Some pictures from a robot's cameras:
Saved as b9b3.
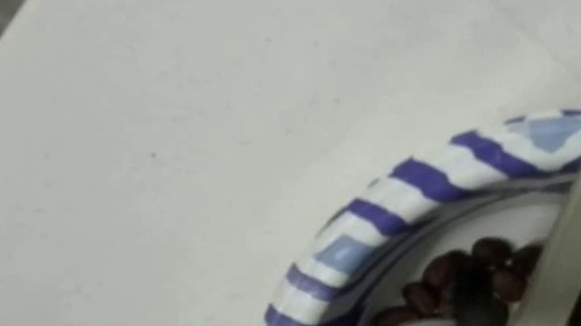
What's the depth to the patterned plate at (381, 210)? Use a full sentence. Relative to the camera, the patterned plate at (381, 210) sits at a depth of 15.9 cm.
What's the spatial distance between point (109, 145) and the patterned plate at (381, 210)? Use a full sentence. distance from point (109, 145) to the patterned plate at (381, 210) is roughly 7.6 cm
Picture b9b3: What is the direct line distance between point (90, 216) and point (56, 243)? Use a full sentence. The straight-line distance between point (90, 216) and point (56, 243) is 1.1 cm.
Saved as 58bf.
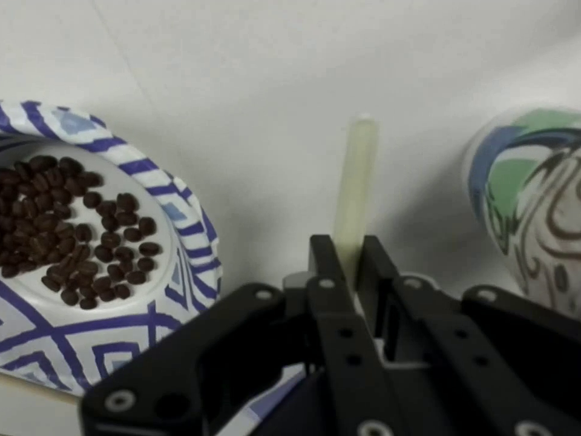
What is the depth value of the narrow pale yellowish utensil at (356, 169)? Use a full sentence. The distance between the camera and the narrow pale yellowish utensil at (356, 169) comes out to 15.7 cm.
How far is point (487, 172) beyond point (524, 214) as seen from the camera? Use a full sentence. Point (487, 172) sits deeper in the scene than point (524, 214), by 3.4 cm.
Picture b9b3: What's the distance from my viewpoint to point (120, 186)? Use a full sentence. The distance between the lens and point (120, 186) is 20.3 cm.
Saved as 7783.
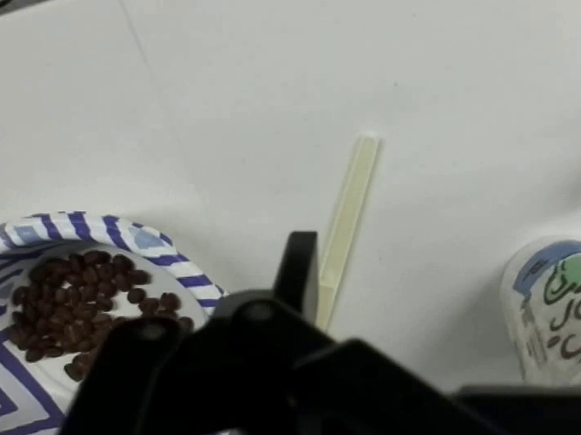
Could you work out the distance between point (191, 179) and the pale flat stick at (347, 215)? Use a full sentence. distance from point (191, 179) to the pale flat stick at (347, 215) is roughly 7.8 cm
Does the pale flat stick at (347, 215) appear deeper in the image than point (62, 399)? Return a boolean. false
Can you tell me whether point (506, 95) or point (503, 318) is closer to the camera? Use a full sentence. Point (506, 95) and point (503, 318) differ in depth, and the closer of them is point (506, 95).
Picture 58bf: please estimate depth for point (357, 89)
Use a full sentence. The depth of point (357, 89) is 19.8 cm.
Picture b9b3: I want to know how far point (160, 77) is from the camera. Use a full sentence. Point (160, 77) has a depth from the camera of 19.7 cm.
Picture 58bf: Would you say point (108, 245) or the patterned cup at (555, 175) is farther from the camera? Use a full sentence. Of the two, point (108, 245) and the patterned cup at (555, 175), the farther is point (108, 245).
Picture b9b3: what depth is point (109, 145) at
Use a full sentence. Point (109, 145) has a depth from the camera of 20.1 cm.
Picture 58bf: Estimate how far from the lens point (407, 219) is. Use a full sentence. From where the picture was taken, point (407, 219) is about 22.9 cm away.
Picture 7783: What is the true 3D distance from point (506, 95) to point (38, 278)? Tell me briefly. Straight-line distance, point (506, 95) to point (38, 278): 24.5 cm.
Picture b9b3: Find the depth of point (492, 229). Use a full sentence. Relative to the camera, point (492, 229) sits at a depth of 19.3 cm.
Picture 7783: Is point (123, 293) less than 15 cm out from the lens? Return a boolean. false
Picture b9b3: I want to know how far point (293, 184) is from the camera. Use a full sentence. The camera sees point (293, 184) at a depth of 20.0 cm.
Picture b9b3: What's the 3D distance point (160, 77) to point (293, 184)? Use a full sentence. The Euclidean distance from point (160, 77) to point (293, 184) measures 4.1 cm.
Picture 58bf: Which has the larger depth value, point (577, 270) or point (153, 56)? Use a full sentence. From the camera's viewpoint, the farther of point (577, 270) and point (153, 56) is point (153, 56).
